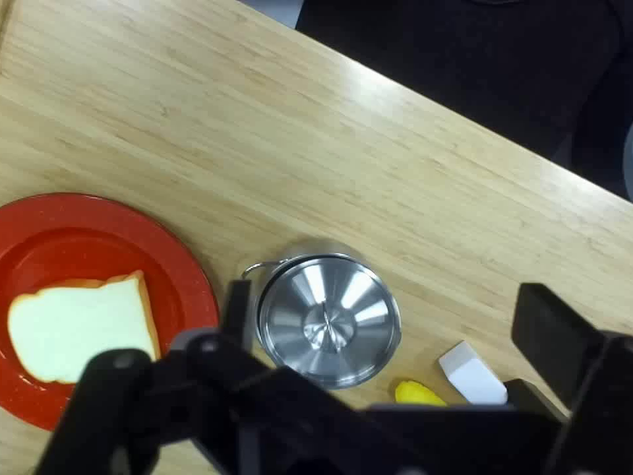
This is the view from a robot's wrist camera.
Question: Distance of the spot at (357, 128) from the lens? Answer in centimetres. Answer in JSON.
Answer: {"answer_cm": 42.6}

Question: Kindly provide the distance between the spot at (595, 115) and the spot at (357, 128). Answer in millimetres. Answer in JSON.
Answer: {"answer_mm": 1070}

